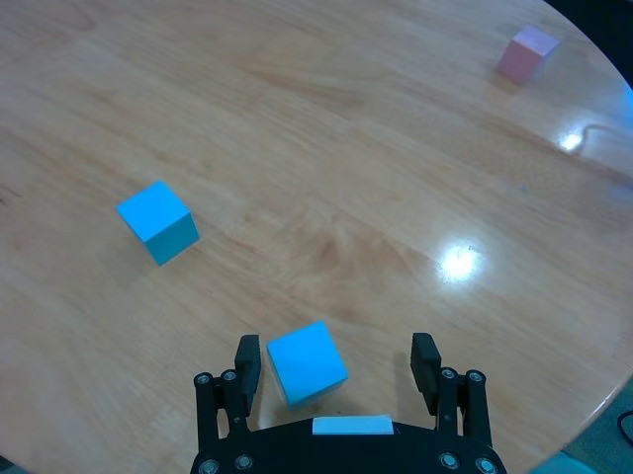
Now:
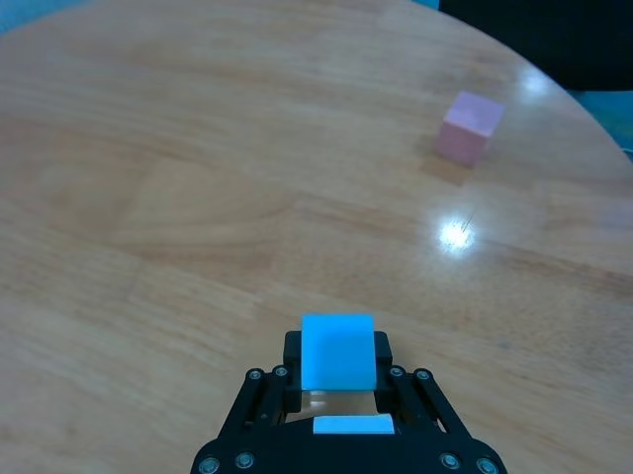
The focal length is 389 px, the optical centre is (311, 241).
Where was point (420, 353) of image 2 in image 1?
[462, 180]
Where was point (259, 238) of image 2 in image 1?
[357, 90]
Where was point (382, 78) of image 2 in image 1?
[466, 17]
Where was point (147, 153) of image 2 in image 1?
[280, 22]
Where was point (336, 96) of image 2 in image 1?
[429, 20]
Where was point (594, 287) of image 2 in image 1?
[597, 174]
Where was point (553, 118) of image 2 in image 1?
[592, 71]
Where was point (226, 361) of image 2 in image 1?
[323, 153]
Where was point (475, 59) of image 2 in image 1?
[541, 21]
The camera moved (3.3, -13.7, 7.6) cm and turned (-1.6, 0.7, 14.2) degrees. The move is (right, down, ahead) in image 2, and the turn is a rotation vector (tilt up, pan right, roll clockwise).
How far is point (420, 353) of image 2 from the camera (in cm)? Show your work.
In image 1: (462, 180)
Lens distortion: small
With the camera's turn undone = (462, 180) rotated by (1.6, -0.7, -14.2) degrees = (437, 134)
Disparity in y = 134 - 353 = -219 px
Pixels from centre = 134 - 241 = -107 px
Depth = (focal length × move down - pixels from centre × move ahead) / disparity = (389 × (-13.7) - (-107) × 7.6) / (-219) = (-5329.3 - (-813.2)) / (-219) = -4516.1 / (-219) = 20.6 cm
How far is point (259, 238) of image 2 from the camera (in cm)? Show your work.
In image 1: (357, 90)
Lens distortion: small
With the camera's turn undone = (357, 90) rotated by (1.6, -0.7, -14.2) degrees = (313, 71)
Disparity in y = 71 - 238 = -167 px
Pixels from centre = 71 - 241 = -170 px
Depth = (focal length × move down - pixels from centre × move ahead) / disparity = (389 × (-13.7) - (-170) × 7.6) / (-167) = (-5329.3 - (-1292)) / (-167) = -4037.3 / (-167) = 24.2 cm
